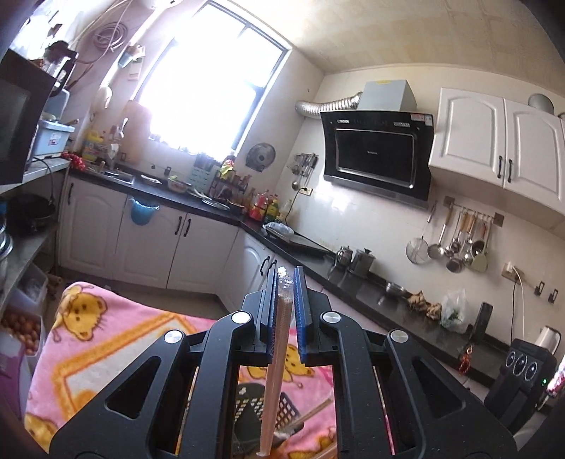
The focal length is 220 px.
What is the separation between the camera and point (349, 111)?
1.304 m

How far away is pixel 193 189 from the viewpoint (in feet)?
5.546

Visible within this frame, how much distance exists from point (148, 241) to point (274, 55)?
226.6 cm

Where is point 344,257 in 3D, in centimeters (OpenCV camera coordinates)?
(39.6, 20.4, 132.9)

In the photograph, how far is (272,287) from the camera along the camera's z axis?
3.95 inches

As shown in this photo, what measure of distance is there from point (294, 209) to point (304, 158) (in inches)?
21.18

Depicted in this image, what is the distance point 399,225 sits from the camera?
1.281 m

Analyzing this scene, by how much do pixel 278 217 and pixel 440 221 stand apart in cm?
134.3

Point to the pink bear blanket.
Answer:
[106,335]

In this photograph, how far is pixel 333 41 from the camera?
5.124 ft

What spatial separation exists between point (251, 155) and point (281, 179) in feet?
1.359

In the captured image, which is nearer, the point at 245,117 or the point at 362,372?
the point at 362,372

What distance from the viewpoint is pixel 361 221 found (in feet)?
4.927

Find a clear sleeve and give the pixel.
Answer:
(279, 353)

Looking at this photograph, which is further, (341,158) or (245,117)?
(245,117)

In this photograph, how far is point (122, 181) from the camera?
3.335 feet

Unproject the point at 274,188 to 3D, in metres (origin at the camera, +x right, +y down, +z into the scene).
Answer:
(-0.079, -0.390, 2.265)

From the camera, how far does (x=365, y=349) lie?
60 mm

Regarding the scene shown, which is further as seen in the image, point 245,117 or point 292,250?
point 245,117

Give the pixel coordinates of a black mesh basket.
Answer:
(287,410)
